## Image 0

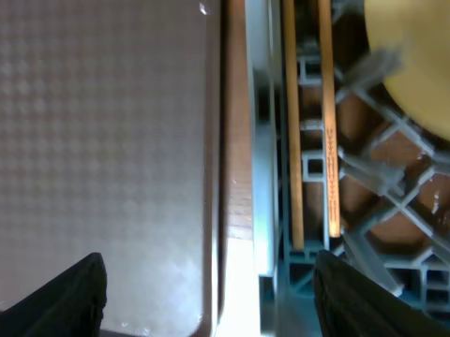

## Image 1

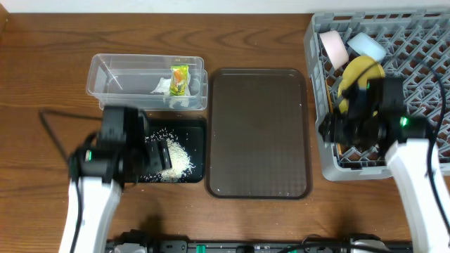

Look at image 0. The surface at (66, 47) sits 247 mm from the camera.
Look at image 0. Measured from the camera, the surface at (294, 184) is 205 mm away.
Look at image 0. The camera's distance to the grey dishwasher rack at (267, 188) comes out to 132 mm.
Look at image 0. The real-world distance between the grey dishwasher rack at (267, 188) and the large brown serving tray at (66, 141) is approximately 199 mm.
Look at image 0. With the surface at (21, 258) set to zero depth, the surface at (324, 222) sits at -58 mm.
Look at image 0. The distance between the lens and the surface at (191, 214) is 239 mm.
